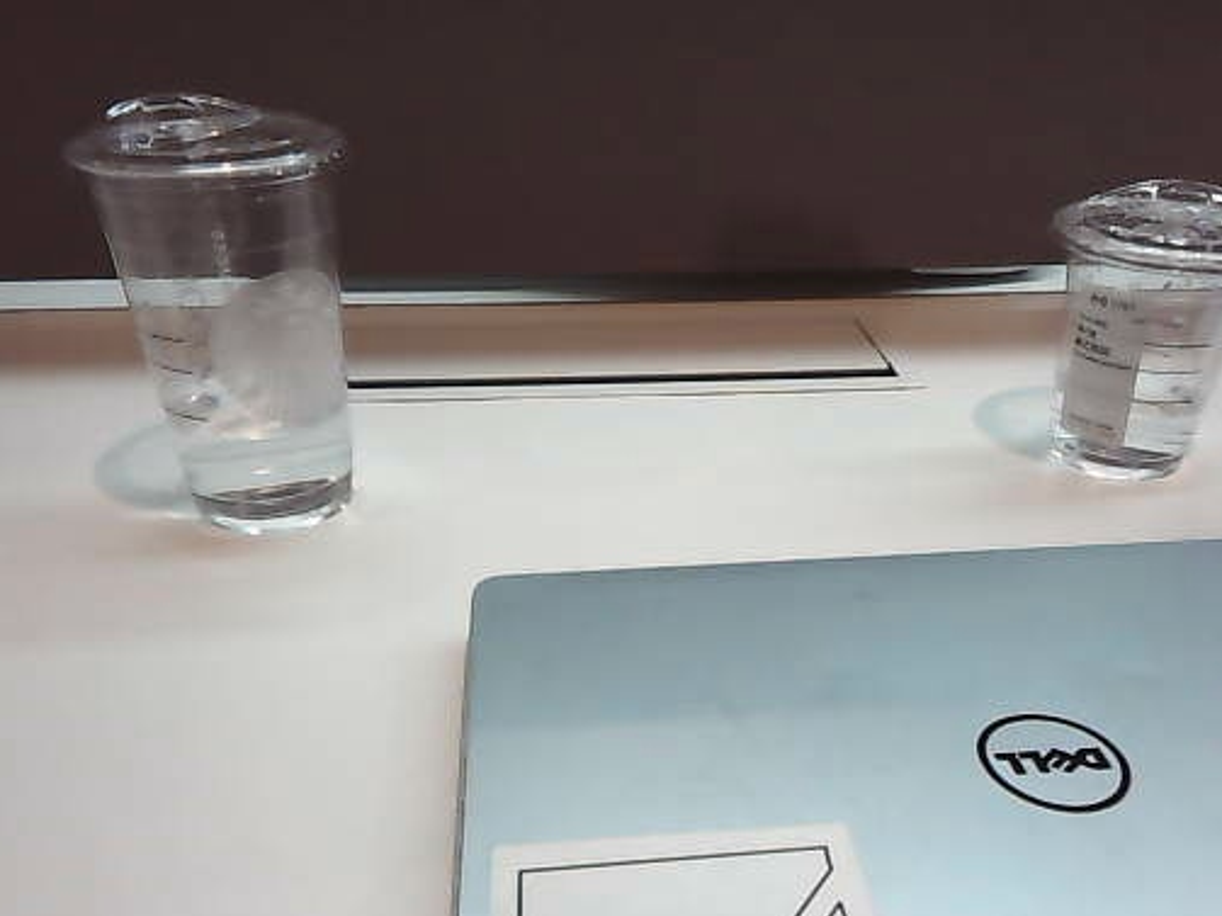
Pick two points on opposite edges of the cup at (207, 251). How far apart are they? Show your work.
Real size ≈ 16.3 cm
Edges: (204, 97), (214, 524)
Size in pixels = √((214 − 204)² + (524 − 97)²) = 427 px
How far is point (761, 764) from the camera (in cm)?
31.5
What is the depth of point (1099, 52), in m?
0.653
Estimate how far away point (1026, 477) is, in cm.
50.9
